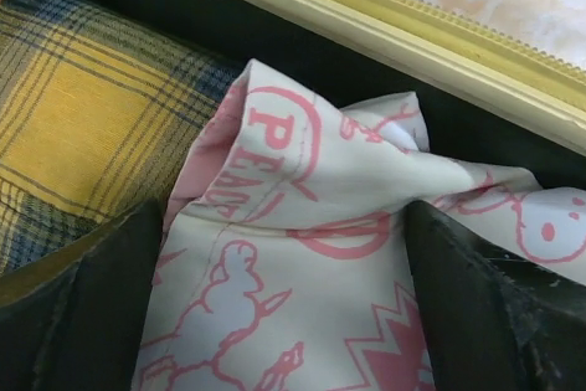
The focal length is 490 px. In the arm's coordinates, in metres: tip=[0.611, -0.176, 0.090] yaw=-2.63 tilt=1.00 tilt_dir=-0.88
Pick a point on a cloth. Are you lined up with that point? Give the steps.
Cloth: at (39, 114)
Going straight down, the gripper lands at: (283, 215)
Offset right in the picture: about -0.061 m
Offset up in the picture: about 0.028 m
Picture right, in the arm's axes = (cos(yaw), sin(yaw)) = (cos(-2.63), sin(-2.63)) = (-0.872, -0.490)
Picture up, in the arm's axes = (-sin(yaw), cos(yaw)) = (0.490, -0.872)
Move = offset right * picture right + offset up * picture up = -0.061 * (-0.872, -0.490) + 0.028 * (0.490, -0.872) = (0.067, 0.005) m
Goal = tip + move = (0.611, -0.176) + (0.067, 0.005) = (0.678, -0.171) m
Length of the move = sqrt(0.067^2 + 0.005^2) = 0.067 m
Lined up (within 0.02 m)? 0.067 >= 0.02, so no
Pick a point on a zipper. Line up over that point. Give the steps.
Zipper: at (507, 56)
Going straight down, the gripper lands at: (283, 215)
Offset right in the picture: about 0.058 m
Offset up in the picture: about 0.033 m
Picture right, in the arm's axes = (cos(yaw), sin(yaw)) = (cos(-2.63), sin(-2.63)) = (-0.872, -0.490)
Picture up, in the arm's axes = (-sin(yaw), cos(yaw)) = (0.490, -0.872)
Move = offset right * picture right + offset up * picture up = 0.058 * (-0.872, -0.490) + 0.033 * (0.490, -0.872) = (-0.034, -0.057) m
Goal = tip + move = (0.611, -0.176) + (-0.034, -0.057) = (0.577, -0.233) m
Length of the move = sqrt((-0.034)^2 + (-0.057)^2) = 0.066 m
Lined up before the move (within 0.02 m)? 0.066 >= 0.02, so no
